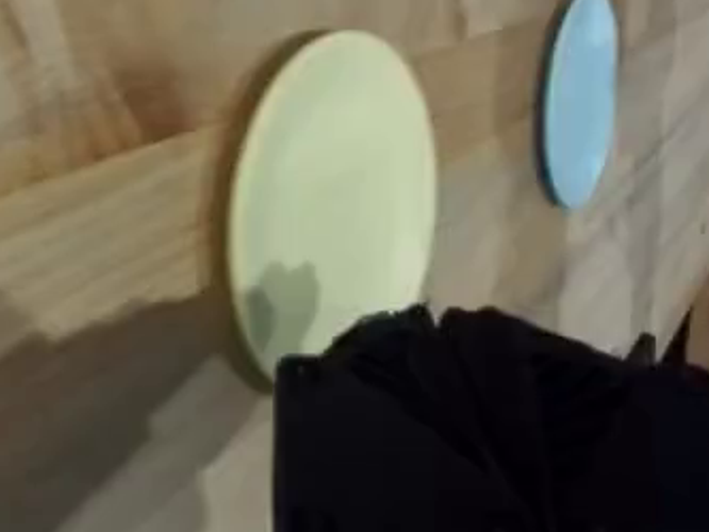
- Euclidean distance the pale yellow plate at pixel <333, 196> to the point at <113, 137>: 89 millimetres
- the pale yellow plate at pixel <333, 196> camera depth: 244 millimetres
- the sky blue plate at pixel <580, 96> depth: 435 millimetres
